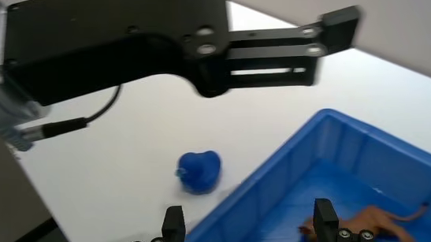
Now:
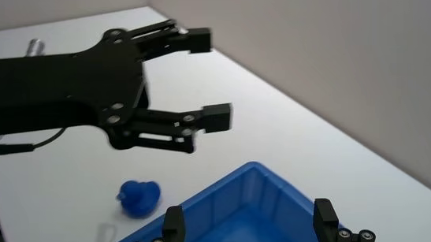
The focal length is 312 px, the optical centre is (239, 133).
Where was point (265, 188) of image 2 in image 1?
[344, 137]
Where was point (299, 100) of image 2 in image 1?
hidden
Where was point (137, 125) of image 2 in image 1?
[238, 54]
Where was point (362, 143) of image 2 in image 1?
[427, 75]
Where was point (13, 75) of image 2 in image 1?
[52, 13]
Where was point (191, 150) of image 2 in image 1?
[316, 80]
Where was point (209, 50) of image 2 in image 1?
out of view
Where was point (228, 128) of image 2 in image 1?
[354, 43]
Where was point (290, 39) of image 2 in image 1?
out of view
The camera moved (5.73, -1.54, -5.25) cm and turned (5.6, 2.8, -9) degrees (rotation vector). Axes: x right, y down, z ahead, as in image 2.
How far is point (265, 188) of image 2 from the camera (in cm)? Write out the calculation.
In image 1: (344, 137)
Lens distortion: small
With the camera's turn undone = (344, 137) rotated by (-5.6, -2.8, 9) degrees = (324, 182)
Shift in x = 324 - 265 = 59 px
Pixels from centre = 324 - 239 = 85 px
Depth = (focal length · move right - pixels from centre · move ahead) / shift = (312 · 5.73 - 85 · (-5.25)) / 59 = (1787.76 - (-446.25)) / 59 = 2234.01 / 59 = 37.9 cm
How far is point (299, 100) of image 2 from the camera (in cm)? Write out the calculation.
In image 1: hidden, so can't triangulate
Estimated depth ≈ 62.9 cm
